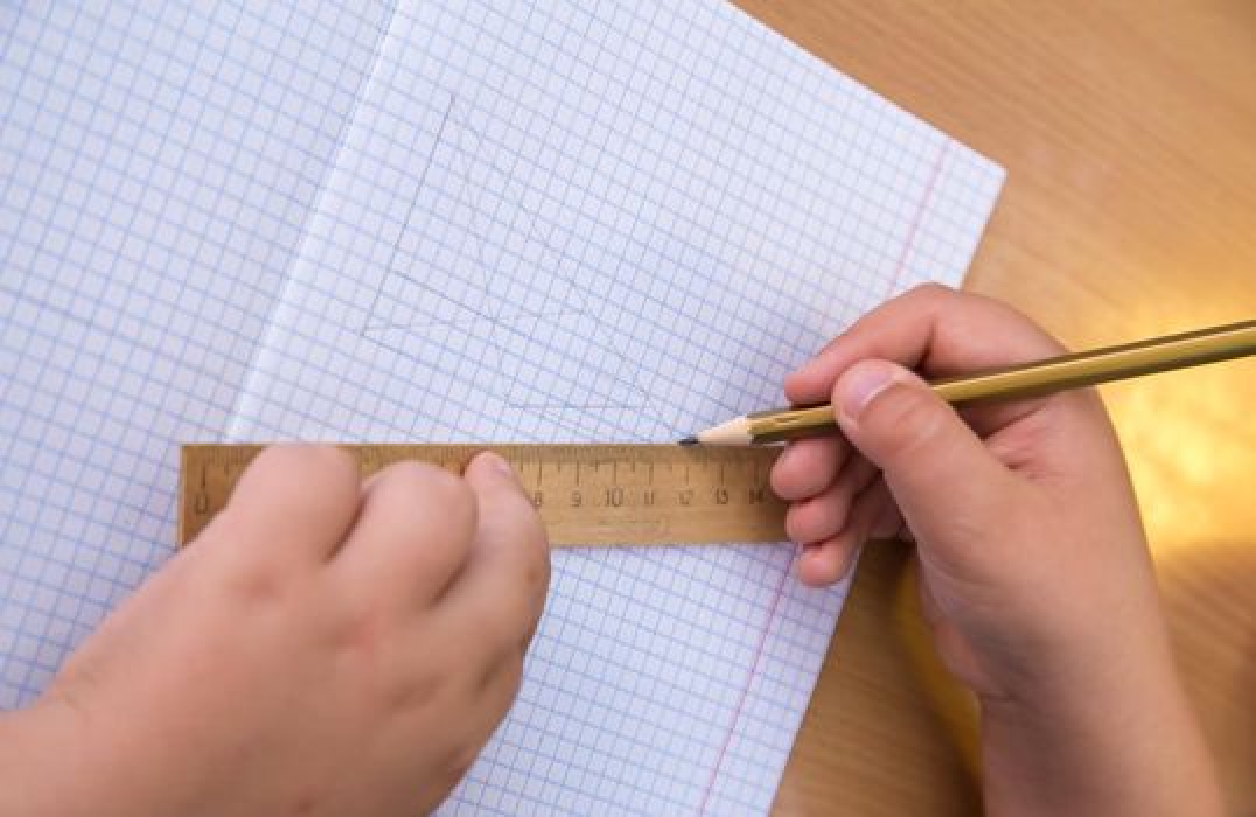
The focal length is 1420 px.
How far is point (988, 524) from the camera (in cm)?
33.4
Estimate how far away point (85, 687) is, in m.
0.28
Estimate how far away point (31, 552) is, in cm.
32.5
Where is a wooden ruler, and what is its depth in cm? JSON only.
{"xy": [568, 491], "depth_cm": 35.2}
